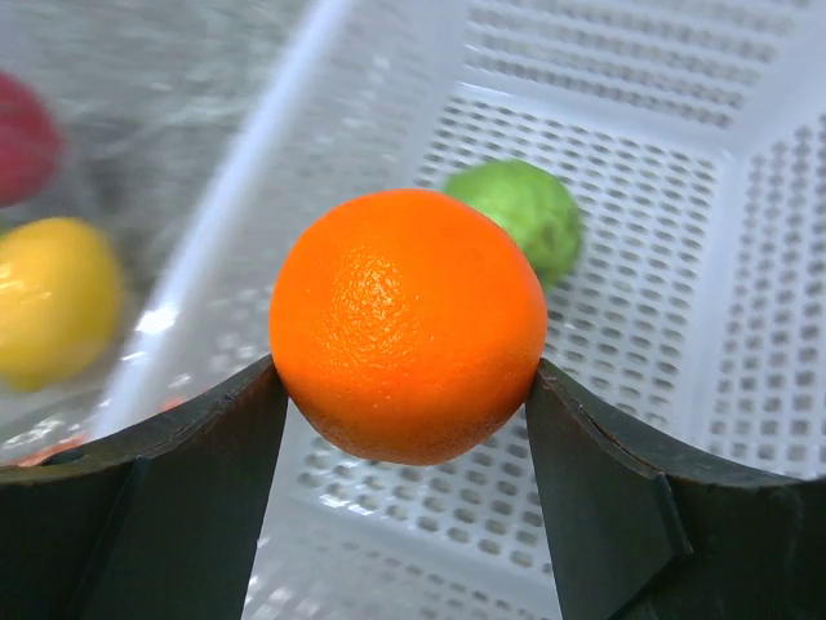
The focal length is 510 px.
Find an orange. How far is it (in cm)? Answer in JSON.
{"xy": [408, 313], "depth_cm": 11.5}
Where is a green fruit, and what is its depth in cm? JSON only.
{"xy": [514, 193], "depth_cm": 22.9}
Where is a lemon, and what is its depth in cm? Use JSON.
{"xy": [61, 280], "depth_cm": 25.0}
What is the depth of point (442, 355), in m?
0.116
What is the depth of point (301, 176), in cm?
22.1
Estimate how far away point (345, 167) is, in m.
0.247
